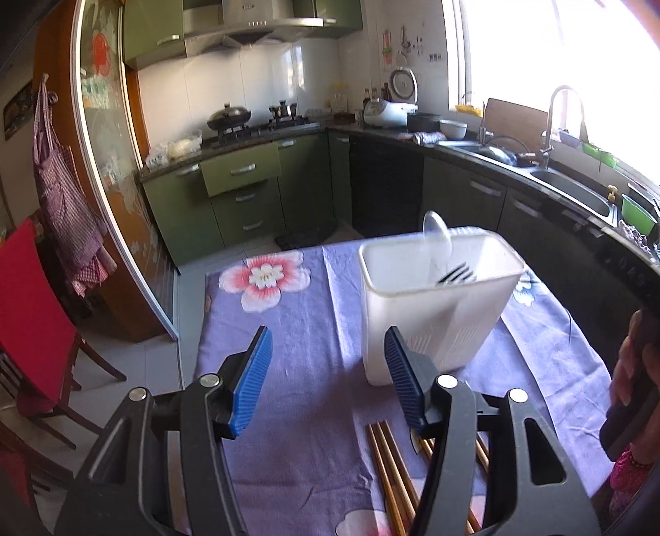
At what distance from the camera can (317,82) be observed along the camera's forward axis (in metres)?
1.81

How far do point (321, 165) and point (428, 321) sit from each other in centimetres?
169.2

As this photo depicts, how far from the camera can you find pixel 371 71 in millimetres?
1545

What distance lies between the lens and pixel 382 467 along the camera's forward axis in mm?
190

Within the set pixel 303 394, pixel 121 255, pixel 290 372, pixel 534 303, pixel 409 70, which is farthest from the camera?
pixel 409 70

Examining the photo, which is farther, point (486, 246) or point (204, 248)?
point (204, 248)

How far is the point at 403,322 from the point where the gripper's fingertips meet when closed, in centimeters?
8.1

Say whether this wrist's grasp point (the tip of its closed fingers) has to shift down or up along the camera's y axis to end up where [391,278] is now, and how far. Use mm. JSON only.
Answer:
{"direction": "up", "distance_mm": 27}

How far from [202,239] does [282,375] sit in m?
1.59

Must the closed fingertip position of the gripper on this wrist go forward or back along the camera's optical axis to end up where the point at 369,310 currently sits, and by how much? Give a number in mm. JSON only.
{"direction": "forward", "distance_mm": 56}

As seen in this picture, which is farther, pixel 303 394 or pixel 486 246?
pixel 303 394

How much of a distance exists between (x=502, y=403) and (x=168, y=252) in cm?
196.8

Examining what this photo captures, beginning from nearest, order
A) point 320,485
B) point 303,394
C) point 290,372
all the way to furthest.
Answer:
point 320,485 < point 303,394 < point 290,372

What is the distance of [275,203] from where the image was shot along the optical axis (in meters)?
1.71

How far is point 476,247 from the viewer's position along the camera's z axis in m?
0.22

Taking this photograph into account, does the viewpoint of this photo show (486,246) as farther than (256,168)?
No

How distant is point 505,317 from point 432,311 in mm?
240

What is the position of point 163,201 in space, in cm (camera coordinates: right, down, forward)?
(-103.7, -42.9, 131.5)

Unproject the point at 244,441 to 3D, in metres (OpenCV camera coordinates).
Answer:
(-0.091, 0.187, 0.219)

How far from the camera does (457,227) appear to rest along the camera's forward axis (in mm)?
929

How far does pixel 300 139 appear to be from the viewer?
1516 mm

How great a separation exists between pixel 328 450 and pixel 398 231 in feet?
4.07

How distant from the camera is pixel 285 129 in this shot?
1519mm

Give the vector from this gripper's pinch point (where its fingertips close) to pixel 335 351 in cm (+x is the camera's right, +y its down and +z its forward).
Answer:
(0.9, 6.9, 18.1)

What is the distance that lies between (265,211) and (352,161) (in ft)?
2.25

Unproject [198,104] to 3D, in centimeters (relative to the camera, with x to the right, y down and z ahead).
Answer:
(-100.5, -129.1, 147.4)

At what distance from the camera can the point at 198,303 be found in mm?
1436
